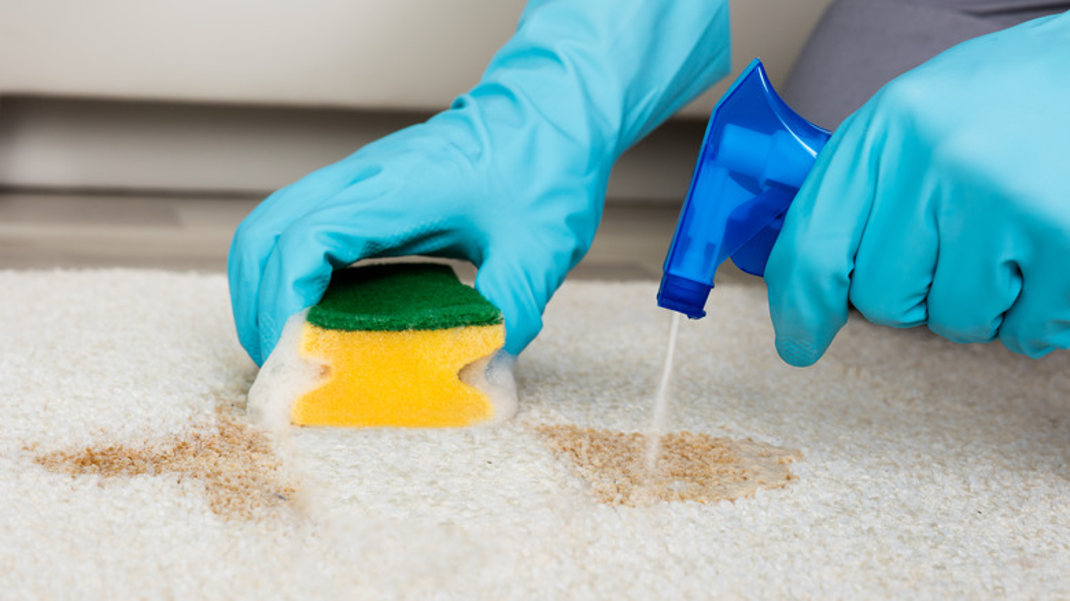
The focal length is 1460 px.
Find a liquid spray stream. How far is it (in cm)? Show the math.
Pixel: (661, 401)
Opposite edges: (649, 475), (676, 313)
Apparent size = √((676 - 649)² + (475 - 313)²) = 164 px
Real size ≈ 5.6 cm
Depth = focal length · real size / apparent size = 1460 · 5.6 / 164 = 49.9 cm
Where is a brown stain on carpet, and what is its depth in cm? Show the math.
Pixel: (199, 460)
Opposite edges: (40, 454), (281, 471)
Apparent size = √((281 - 40)² + (471 - 454)²) = 242 px
Real size ≈ 7.4 cm
Depth = focal length · real size / apparent size = 1460 · 7.4 / 242 = 44.6 cm
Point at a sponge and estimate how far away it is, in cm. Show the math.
Pixel: (401, 351)
Opposite edges: (275, 354), (510, 365)
Apparent size = √((510 - 275)² + (365 - 354)²) = 235 px
Real size ≈ 7.7 cm
Depth = focal length · real size / apparent size = 1460 · 7.7 / 235 = 47.8 cm
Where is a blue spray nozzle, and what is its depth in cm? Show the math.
Pixel: (737, 188)
Opposite edges: (682, 312), (778, 98)
Apparent size = √((778 - 682)² + (312 - 98)²) = 235 px
Real size ≈ 7.4 cm
Depth = focal length · real size / apparent size = 1460 · 7.4 / 235 = 46.0 cm
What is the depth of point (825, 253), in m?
0.45
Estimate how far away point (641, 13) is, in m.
0.57
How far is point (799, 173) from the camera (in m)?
0.46
